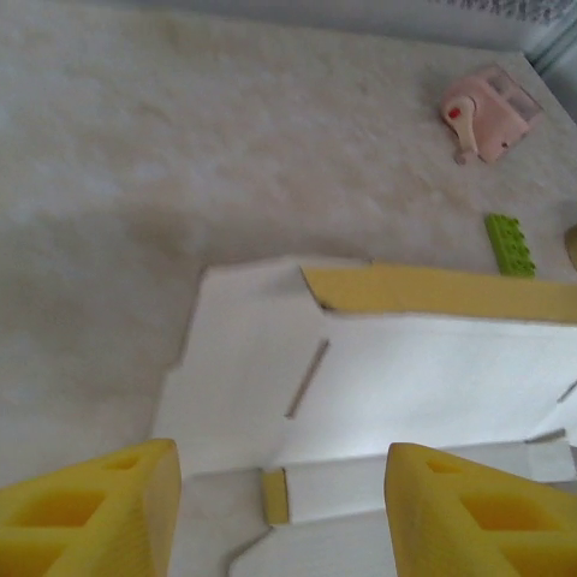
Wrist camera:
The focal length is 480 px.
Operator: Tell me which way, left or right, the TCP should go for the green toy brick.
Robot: Right
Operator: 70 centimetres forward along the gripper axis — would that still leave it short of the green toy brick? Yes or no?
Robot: No
